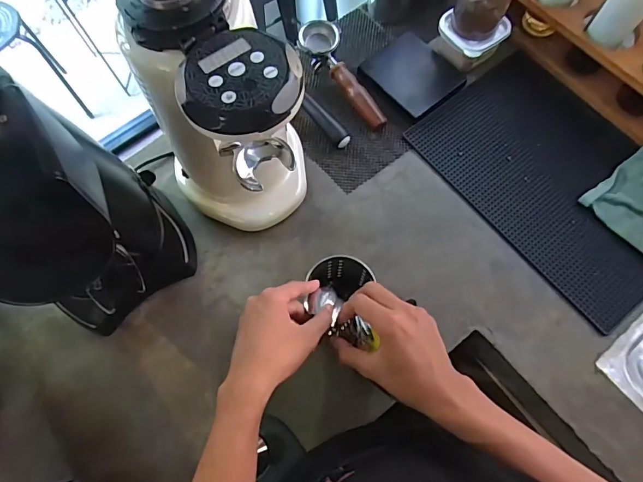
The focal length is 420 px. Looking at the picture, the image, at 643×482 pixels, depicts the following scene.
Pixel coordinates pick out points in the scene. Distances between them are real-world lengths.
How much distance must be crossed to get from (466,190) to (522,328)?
0.243 m

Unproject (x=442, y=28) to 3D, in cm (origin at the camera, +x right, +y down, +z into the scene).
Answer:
(21.9, -38.4, 76.0)

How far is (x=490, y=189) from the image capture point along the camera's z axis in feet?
2.374

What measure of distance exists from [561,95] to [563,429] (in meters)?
0.572

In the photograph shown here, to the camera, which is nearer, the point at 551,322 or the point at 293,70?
the point at 293,70

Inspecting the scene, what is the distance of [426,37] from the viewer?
0.834 meters

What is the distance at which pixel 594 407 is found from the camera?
601 millimetres

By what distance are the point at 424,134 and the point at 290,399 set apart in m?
0.494

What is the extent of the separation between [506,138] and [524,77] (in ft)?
0.424

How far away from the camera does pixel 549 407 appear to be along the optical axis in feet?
1.975

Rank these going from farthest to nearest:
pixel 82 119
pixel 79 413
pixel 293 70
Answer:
pixel 82 119, pixel 79 413, pixel 293 70

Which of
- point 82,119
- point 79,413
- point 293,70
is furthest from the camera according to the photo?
point 82,119

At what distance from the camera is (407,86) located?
0.802 meters

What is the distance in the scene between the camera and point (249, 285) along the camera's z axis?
0.661 metres

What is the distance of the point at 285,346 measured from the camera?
427mm

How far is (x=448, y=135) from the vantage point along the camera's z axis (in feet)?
2.460

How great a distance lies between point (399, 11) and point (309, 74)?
23.1 centimetres

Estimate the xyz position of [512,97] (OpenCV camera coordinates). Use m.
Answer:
(0.349, -0.262, 0.773)

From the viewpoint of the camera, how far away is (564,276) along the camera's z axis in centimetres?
66.0

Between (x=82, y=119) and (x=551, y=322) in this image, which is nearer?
(x=551, y=322)

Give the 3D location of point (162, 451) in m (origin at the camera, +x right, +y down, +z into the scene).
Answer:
(-0.225, 0.298, 0.596)

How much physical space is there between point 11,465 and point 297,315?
482 mm
